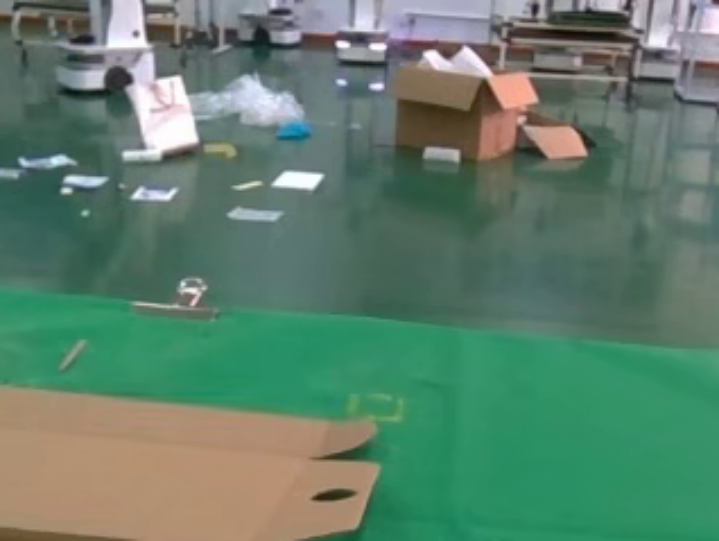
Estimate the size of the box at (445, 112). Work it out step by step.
Real size ≈ 56.3 cm
Edge pixels: (398, 109), (518, 119)
Size in the image = √((518 − 398)² + (119 − 109)²) = 120 px
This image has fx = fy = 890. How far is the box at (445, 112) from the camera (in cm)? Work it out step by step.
Distance = focal length × real size ÷ size in the image = 890 × 56.3 ÷ 120 = 417.6 cm
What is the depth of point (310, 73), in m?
5.42
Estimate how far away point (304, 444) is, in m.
0.58
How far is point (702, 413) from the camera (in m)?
0.65
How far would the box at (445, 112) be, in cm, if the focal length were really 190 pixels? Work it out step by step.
Distance = focal length × real size ÷ size in the image = 190 × 56.3 ÷ 120 = 89.1 cm
